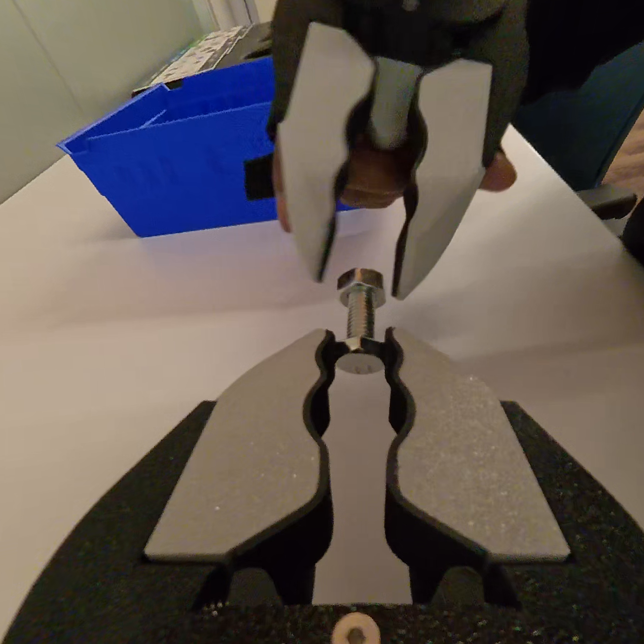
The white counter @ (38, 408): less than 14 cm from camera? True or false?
False
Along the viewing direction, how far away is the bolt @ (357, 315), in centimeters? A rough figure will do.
13 cm
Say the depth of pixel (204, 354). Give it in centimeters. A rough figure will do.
29 cm
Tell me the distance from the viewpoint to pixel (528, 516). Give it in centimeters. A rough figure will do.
6 cm
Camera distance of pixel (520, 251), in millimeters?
287 mm
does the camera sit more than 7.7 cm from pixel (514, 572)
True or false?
False
